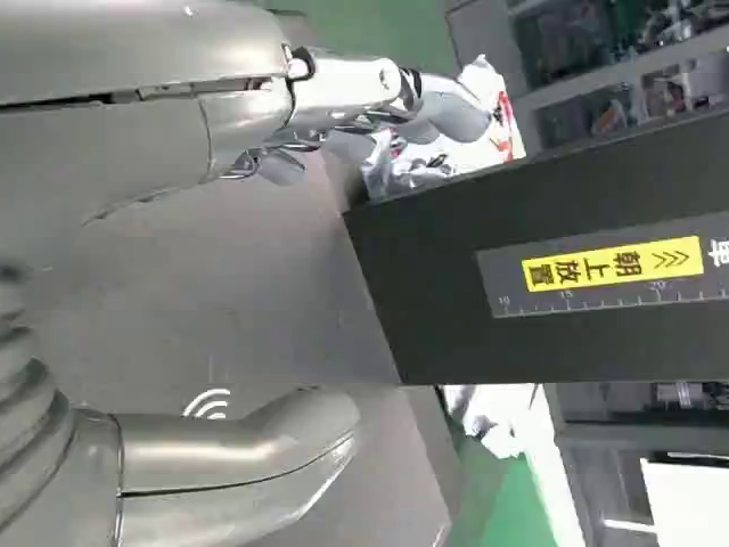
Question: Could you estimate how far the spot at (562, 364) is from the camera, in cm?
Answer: ~31.4 cm

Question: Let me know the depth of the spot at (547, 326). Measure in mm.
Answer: ~310 mm

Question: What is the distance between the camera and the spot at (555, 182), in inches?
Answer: ~10.9 in

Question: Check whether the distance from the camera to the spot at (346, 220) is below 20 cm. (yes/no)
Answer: No

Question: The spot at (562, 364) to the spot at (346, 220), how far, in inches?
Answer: ~7.0 in

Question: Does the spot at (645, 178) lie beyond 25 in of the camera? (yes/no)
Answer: No

